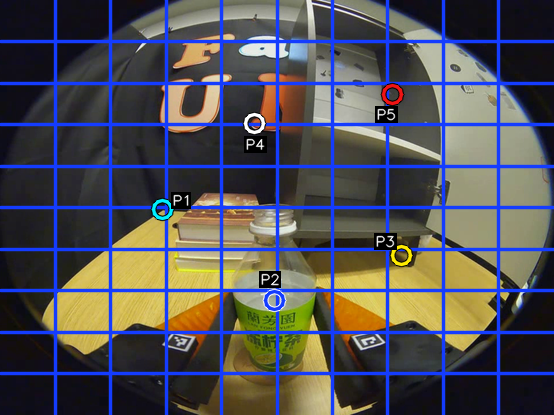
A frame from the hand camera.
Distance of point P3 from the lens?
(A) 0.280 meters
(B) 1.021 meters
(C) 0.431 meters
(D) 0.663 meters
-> (C) 0.431 meters
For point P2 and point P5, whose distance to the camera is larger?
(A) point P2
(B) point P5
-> (B) point P5
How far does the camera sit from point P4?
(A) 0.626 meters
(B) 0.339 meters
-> (A) 0.626 meters
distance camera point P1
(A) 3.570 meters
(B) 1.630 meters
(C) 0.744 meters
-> (C) 0.744 meters
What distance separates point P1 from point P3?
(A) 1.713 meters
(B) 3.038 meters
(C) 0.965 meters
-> (C) 0.965 meters
